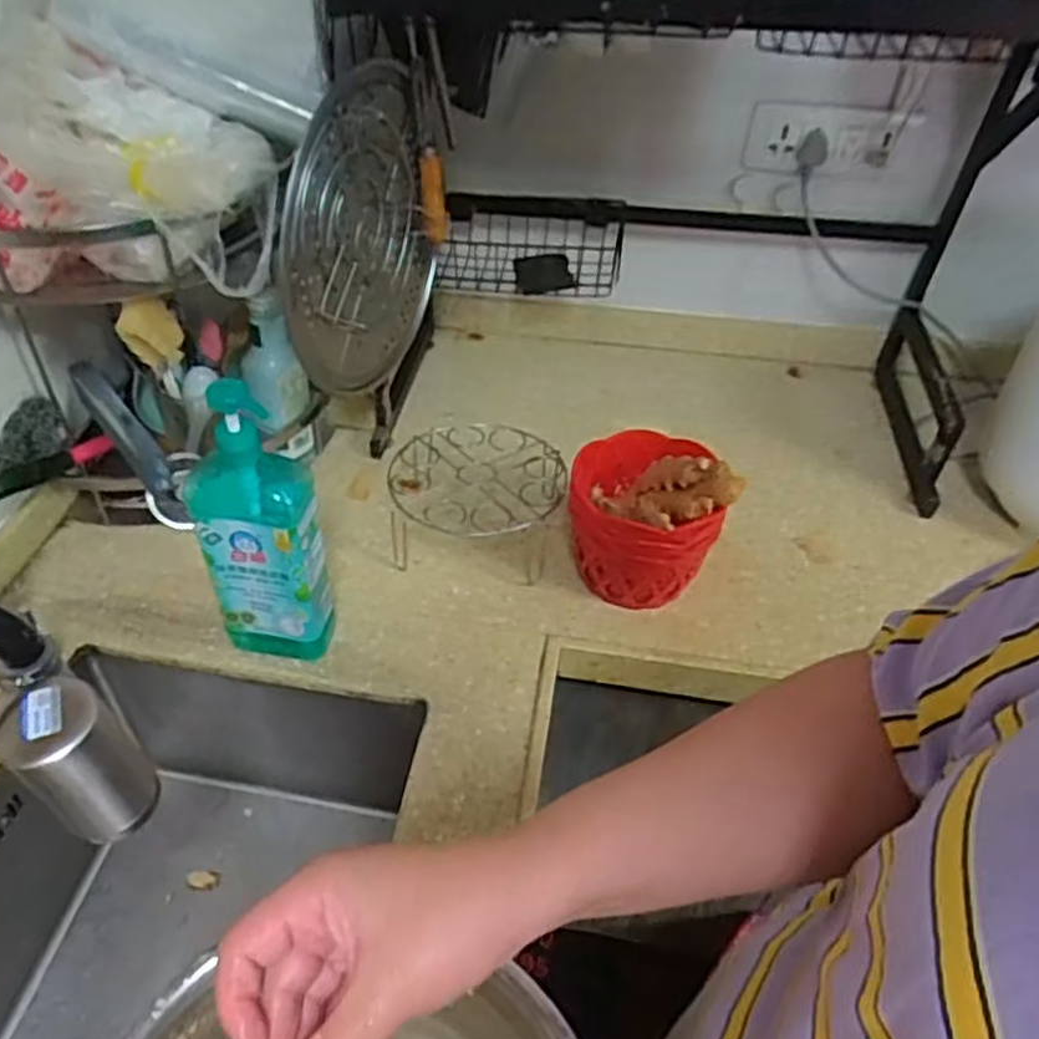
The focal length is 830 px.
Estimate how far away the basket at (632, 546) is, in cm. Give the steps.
Edge pixels: (646, 430), (646, 609)
True span ≈ 18.0 cm
Span in pixels = 609 - 430 = 179 px
Depth = focal length * true span / span in pixels = 830 * 18.0 / 179 = 83.5 cm
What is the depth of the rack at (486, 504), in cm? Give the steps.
Edge pixels: (391, 517), (566, 463)
True span ≈ 19.8 cm
Span in pixels = sqrt((566 - 391)^2 + (517 - 463)^2) = 183 px
Depth = focal length * true span / span in pixels = 830 * 19.8 / 183 = 89.8 cm
